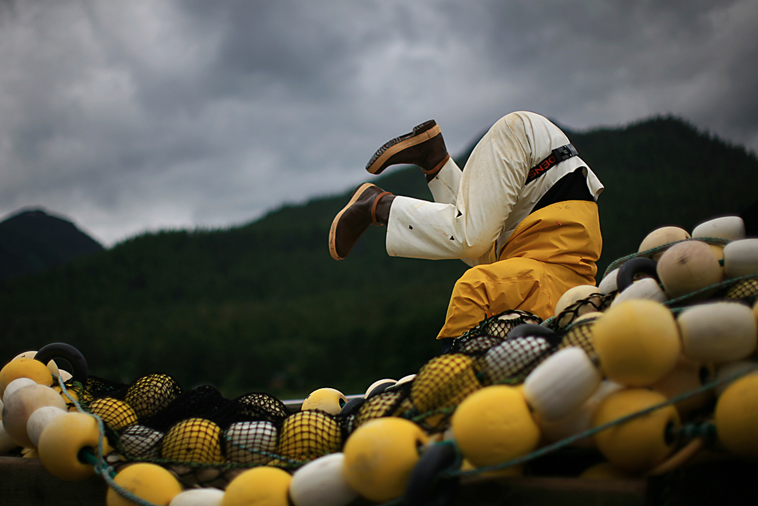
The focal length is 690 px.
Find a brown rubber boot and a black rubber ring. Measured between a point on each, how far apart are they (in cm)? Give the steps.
Brown rubber boot: at (413, 150), depth ≈ 264.4 cm
Black rubber ring: at (533, 332), depth ≈ 158.0 cm
Difference in the image plane ≈ 61.8 cm
Depth difference = 264.4 − 158.0 = 106.4 cm
Total distance = √(difference in the image plane² + depth difference²) = √(61.8² + 106.4²) = 123.0 cm
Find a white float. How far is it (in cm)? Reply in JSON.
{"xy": [561, 383], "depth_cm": 126.6}
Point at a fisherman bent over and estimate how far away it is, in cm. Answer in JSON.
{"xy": [488, 216], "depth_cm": 222.9}
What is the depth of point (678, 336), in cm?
130.5
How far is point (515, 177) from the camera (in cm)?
223.9
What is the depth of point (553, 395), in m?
1.267
